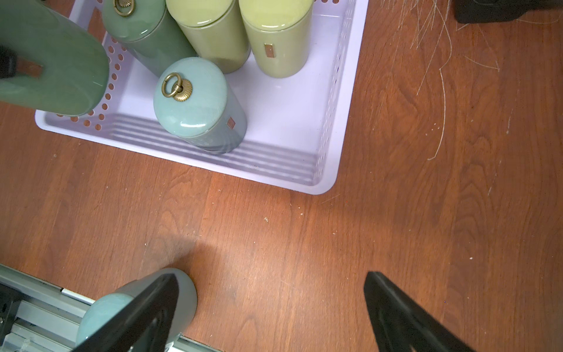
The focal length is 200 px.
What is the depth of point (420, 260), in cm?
22.9
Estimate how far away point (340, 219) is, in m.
0.245
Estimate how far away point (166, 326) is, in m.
0.087
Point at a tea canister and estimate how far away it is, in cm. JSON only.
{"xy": [276, 20], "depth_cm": 19.4}
